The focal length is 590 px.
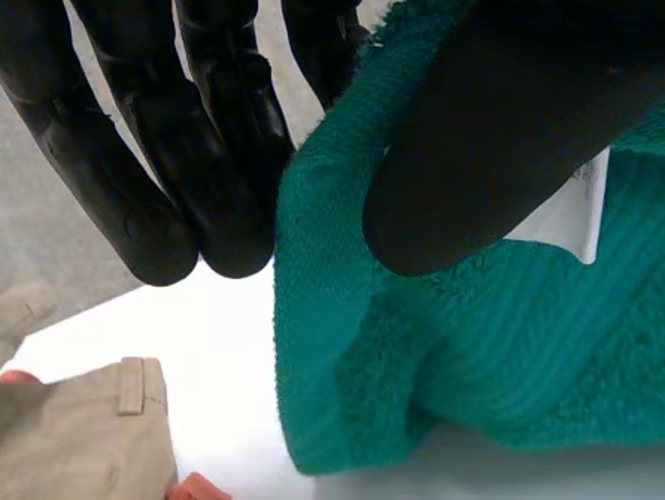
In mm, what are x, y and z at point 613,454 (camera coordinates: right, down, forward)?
(112, 82, 234)

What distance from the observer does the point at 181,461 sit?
31.0 centimetres

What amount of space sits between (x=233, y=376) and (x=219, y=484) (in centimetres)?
10.1

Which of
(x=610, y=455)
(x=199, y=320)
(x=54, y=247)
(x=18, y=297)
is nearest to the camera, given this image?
(x=610, y=455)

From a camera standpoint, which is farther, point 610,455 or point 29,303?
point 29,303

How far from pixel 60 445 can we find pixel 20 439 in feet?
0.080

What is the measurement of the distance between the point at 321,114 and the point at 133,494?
0.451m

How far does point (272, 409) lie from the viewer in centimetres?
33.2

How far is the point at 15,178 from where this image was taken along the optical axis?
547mm

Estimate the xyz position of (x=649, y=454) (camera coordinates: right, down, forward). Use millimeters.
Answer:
(123, 80, 229)

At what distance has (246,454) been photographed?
0.301 metres

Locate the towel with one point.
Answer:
(598, 309)

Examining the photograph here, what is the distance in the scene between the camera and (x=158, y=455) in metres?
0.292

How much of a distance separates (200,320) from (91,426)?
18.2 centimetres

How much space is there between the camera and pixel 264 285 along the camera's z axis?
0.510m

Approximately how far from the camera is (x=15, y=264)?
0.569 m

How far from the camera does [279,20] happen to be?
57.8 cm

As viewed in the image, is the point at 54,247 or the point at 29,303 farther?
the point at 54,247
